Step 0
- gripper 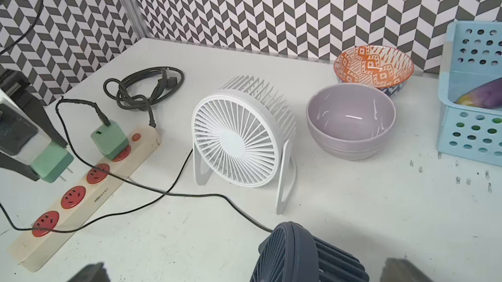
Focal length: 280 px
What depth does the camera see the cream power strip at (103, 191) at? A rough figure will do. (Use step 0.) 43 centimeters.
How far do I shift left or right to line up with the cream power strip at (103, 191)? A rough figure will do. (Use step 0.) 19 centimeters to the left.
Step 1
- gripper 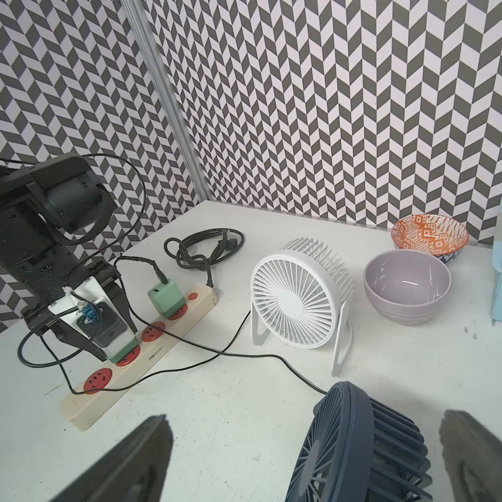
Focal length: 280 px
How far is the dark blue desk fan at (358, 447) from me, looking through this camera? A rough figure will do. 17 centimeters.
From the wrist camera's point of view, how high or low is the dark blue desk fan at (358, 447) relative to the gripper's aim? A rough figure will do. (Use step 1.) 8 centimeters down.
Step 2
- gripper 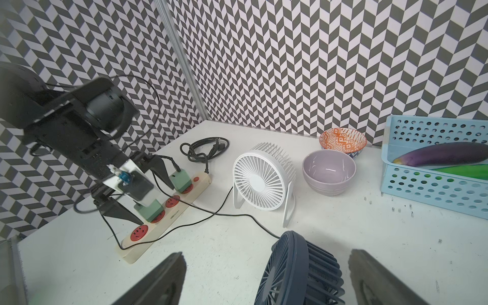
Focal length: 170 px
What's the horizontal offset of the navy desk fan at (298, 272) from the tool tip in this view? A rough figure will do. 4 centimeters to the right.
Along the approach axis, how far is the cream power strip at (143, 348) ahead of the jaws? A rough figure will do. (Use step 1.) 25 centimeters.
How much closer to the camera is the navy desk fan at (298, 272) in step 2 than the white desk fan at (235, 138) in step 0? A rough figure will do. 17 centimeters.
